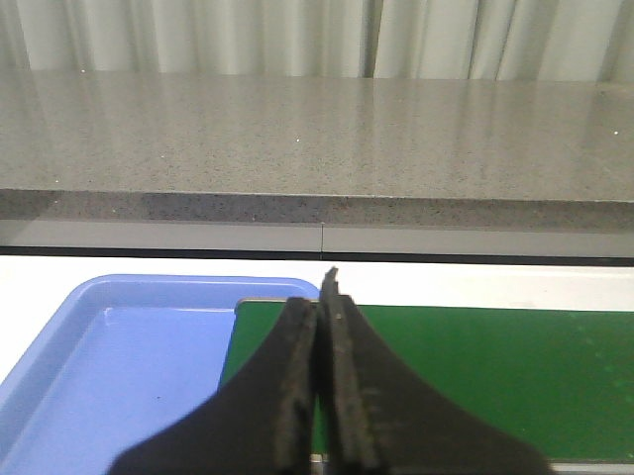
Distance of pixel (24, 396) from the lens (metres)? Leave out the unit.
Answer:
0.403
Along the viewing direction, how far away is pixel (539, 441) (metres)? Leave out the unit.
Answer:
0.318
Camera-wise, pixel (111, 18) or pixel (243, 142), which is closer?
Answer:
pixel (243, 142)
Work out how far pixel (111, 18) is from pixel (24, 396). Give it in metres. Leave out the unit.
Answer:
0.937
Under 0.1 m from the camera, pixel (259, 390)?
Answer:
Yes.
is pixel (56, 45) further away than 2 m from cam
Answer:
No.
From where this photo was taken, how far away is pixel (410, 144) (metres)? Leave out the unit.
Answer:
0.738
